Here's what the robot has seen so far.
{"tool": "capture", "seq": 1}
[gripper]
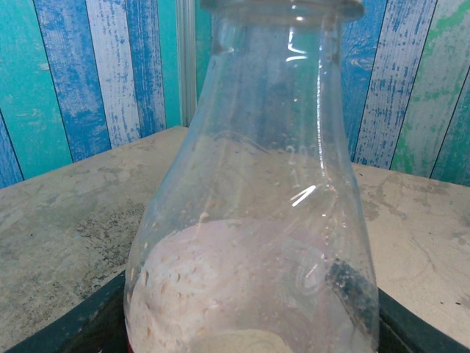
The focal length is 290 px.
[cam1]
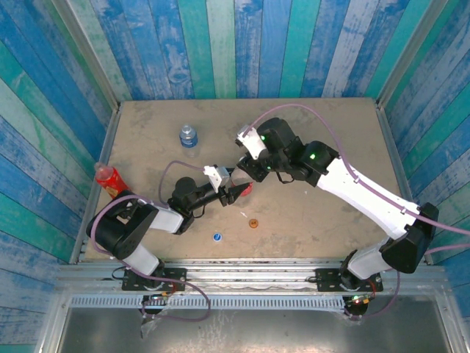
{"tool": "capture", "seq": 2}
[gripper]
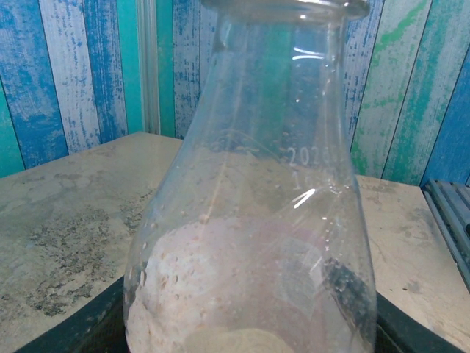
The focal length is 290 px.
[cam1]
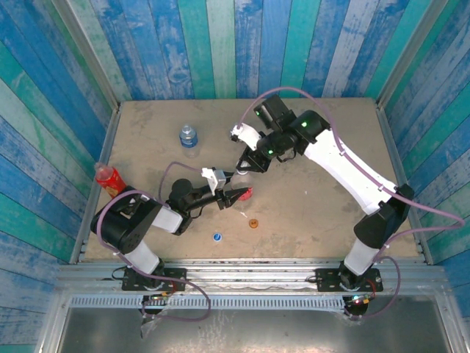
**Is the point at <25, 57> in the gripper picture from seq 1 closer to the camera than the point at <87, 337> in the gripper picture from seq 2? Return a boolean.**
false

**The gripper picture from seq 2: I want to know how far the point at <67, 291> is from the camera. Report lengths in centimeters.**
28.3 cm

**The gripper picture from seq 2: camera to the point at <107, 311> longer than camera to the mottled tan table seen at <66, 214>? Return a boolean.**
false

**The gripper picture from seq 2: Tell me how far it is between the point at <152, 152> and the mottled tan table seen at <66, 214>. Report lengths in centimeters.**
28.1 cm

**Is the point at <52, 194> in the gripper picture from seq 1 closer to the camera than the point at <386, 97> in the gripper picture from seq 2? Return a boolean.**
true

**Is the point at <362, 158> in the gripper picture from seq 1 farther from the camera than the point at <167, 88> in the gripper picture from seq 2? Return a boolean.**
false

